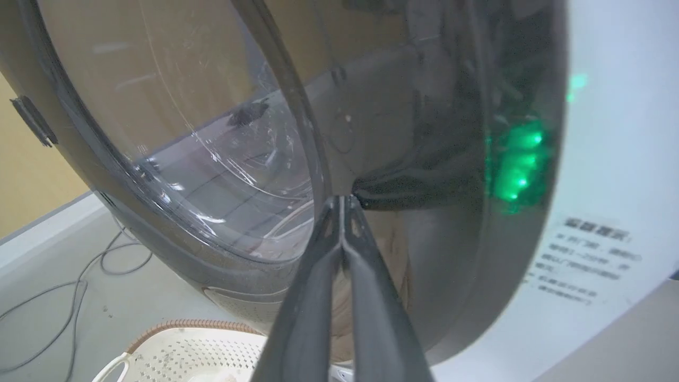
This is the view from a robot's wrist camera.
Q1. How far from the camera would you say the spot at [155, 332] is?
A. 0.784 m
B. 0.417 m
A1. B.

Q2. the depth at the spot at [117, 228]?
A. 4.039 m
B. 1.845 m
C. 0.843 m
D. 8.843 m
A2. C.

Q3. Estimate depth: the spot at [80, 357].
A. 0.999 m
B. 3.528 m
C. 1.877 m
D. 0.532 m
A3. D.

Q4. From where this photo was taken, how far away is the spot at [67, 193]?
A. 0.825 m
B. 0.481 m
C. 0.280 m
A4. A.

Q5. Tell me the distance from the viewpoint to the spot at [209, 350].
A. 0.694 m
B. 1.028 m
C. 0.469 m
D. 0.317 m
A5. C.

